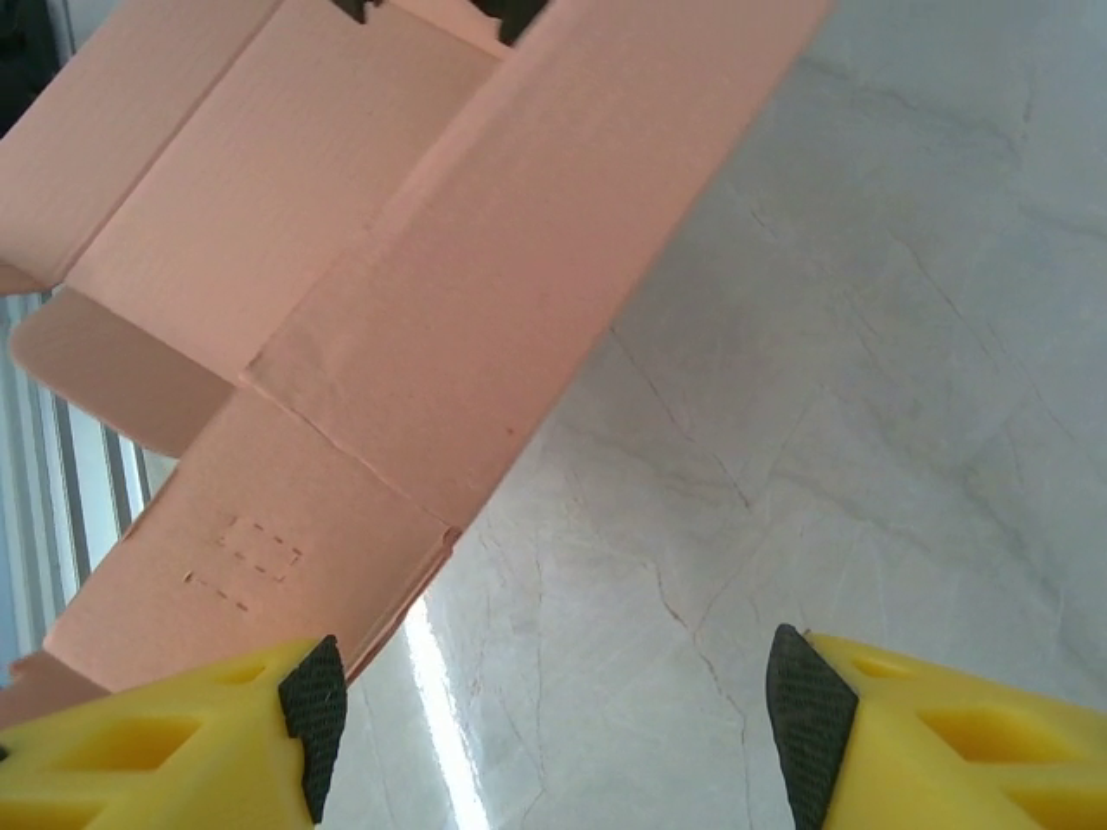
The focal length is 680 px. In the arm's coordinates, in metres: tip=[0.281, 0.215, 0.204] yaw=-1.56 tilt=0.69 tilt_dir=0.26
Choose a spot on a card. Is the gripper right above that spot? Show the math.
Card: pixel (398, 294)
Where the gripper would land: (648, 599)
Gap right in the picture ≈ -0.021 m
Gap up in the picture ≈ 0.054 m
Picture right, in the arm's axes = (cos(yaw), sin(yaw)) = (cos(-1.56), sin(-1.56)) = (0.011, -1.000)
Picture up, in the arm's axes = (-sin(yaw), cos(yaw)) = (1.000, 0.011)
Move = gap right · picture right + gap up · picture up = -0.021 · (0.011, -1.000) + 0.054 · (1.000, 0.011) = (0.054, 0.022) m
Target = tip + move = (0.281, 0.215) + (0.054, 0.022) = (0.335, 0.237) m
Distance to move = √(0.054² + 0.022²) = 0.058 m
Lined up (within 0.02 m)? 0.058 ≥ 0.02, so no
